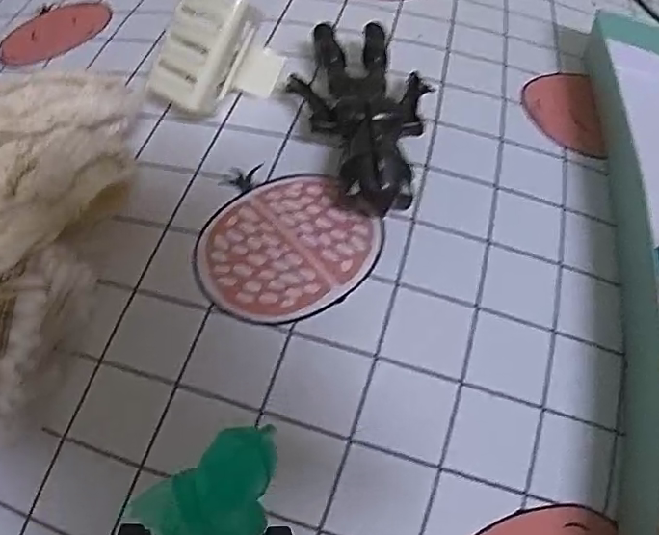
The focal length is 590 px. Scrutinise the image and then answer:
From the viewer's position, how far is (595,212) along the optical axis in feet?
0.754

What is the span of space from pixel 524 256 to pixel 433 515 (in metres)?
0.102

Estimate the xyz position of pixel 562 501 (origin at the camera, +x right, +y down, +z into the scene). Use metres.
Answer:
(0.076, 0.067, 0.165)

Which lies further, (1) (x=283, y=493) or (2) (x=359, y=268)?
(2) (x=359, y=268)

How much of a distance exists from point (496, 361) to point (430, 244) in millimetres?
49

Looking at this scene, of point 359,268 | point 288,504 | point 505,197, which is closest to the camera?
point 288,504

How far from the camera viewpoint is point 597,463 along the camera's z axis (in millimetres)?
172

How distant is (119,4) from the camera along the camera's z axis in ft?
1.039

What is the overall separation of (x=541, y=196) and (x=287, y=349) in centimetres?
12.4

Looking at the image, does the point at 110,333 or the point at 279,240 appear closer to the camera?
the point at 110,333

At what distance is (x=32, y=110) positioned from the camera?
0.189 metres

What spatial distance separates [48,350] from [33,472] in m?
0.041

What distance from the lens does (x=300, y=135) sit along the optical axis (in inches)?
9.70

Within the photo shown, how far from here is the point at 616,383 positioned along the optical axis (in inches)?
7.41

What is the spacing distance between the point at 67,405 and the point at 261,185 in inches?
4.35

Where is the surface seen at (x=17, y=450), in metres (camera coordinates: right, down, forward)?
(-0.101, 0.058, 0.168)

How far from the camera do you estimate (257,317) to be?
197mm

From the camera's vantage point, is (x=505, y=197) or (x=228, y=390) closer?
(x=228, y=390)

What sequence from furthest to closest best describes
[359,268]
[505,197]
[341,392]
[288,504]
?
[505,197] → [359,268] → [341,392] → [288,504]

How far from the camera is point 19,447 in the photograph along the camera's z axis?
16.8cm

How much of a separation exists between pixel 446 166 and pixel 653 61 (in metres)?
0.155

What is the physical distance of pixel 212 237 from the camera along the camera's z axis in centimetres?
21.6

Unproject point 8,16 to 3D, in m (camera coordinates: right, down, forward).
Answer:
(-0.194, -0.175, 0.323)
